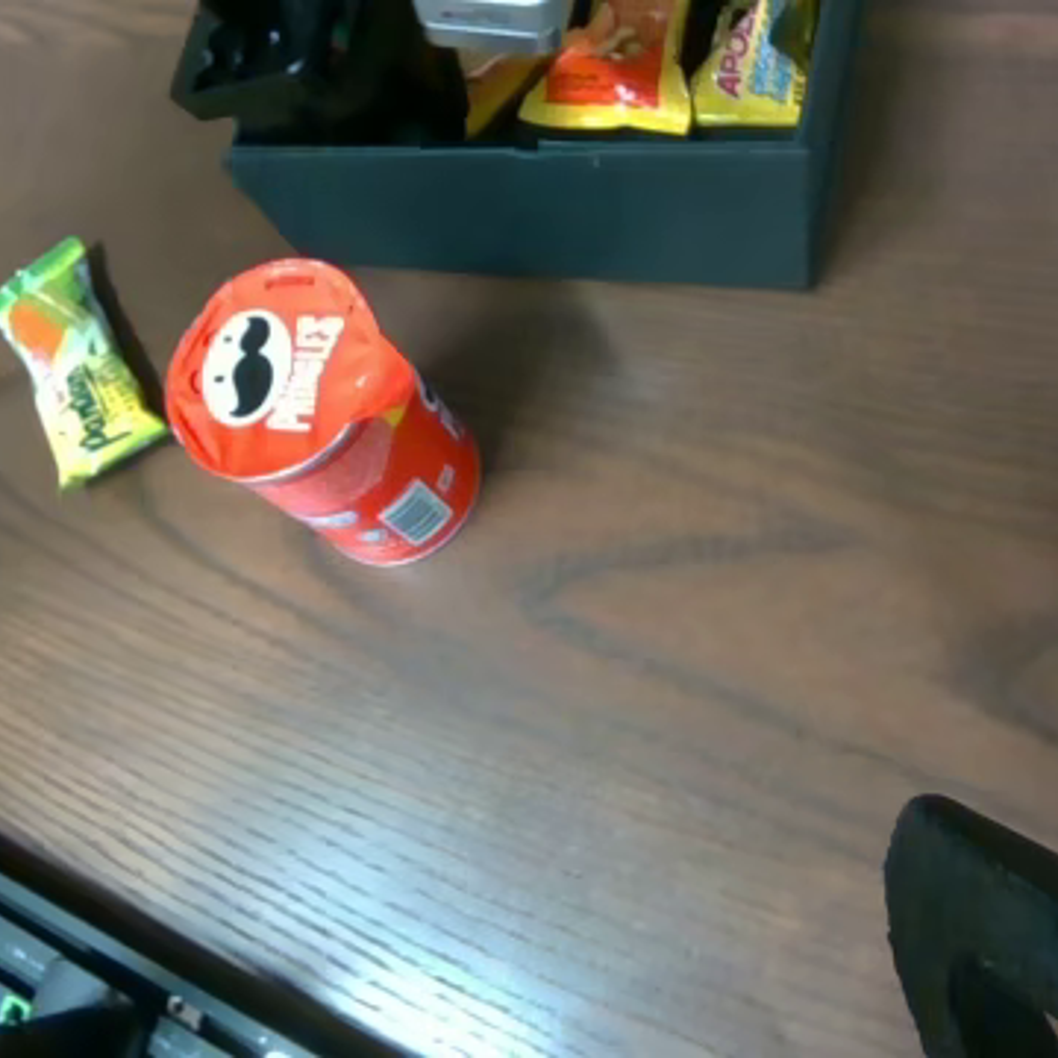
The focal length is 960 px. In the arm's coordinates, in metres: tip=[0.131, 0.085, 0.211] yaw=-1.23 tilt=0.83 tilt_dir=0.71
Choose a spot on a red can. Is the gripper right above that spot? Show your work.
Red can: at (307, 412)
Where the gripper would land: (681, 859)
Offset right in the picture ≈ -0.083 m
Offset up in the picture ≈ 0.120 m
Picture right, in the arm's axes = (cos(yaw), sin(yaw)) = (cos(-1.23), sin(-1.23)) = (0.334, -0.942)
Picture up, in the arm's axes = (-sin(yaw), cos(yaw)) = (0.942, 0.334)
Move = offset right × picture right + offset up × picture up = -0.083 × (0.334, -0.942) + 0.120 × (0.942, 0.334) = (0.085, 0.118) m
Goal = tip + move = (0.131, 0.085) + (0.085, 0.118) = (0.216, 0.203) m
Distance to move = √(0.085² + 0.118²) = 0.145 m
Lined up (within 0.02 m)? 0.145 ≥ 0.02, so no
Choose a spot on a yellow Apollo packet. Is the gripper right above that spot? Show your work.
Yellow Apollo packet: at (750, 83)
Where the gripper would land: (681, 859)
Offset right in the picture ≈ 0.048 m
Offset up in the picture ≈ 0.255 m
Picture right, in the arm's axes = (cos(yaw), sin(yaw)) = (cos(-1.23), sin(-1.23)) = (0.334, -0.942)
Picture up, in the arm's axes = (-sin(yaw), cos(yaw)) = (0.942, 0.334)
Move = offset right × picture right + offset up × picture up = 0.048 × (0.334, -0.942) + 0.255 × (0.942, 0.334) = (0.256, 0.040) m
Goal = tip + move = (0.131, 0.085) + (0.256, 0.040) = (0.387, 0.125) m
Distance to move = √(0.256² + 0.040²) = 0.259 m
Lined up (within 0.02 m)? 0.259 ≥ 0.02, so no
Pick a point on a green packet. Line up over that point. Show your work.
Green packet: at (45, 307)
Where the gripper would land: (681, 859)
Offset right in the picture ≈ -0.262 m
Offset up in the picture ≈ 0.237 m
Picture right, in the arm's axes = (cos(yaw), sin(yaw)) = (cos(-1.23), sin(-1.23)) = (0.334, -0.942)
Picture up, in the arm's axes = (-sin(yaw), cos(yaw)) = (0.942, 0.334)
Move = offset right × picture right + offset up × picture up = -0.262 × (0.334, -0.942) + 0.237 × (0.942, 0.334) = (0.136, 0.326) m
Goal = tip + move = (0.131, 0.085) + (0.136, 0.326) = (0.267, 0.411) m
Distance to move = √(0.136² + 0.326²) = 0.353 m
Lined up to begin with (within 0.02 m)? 0.353 ≥ 0.02, so no
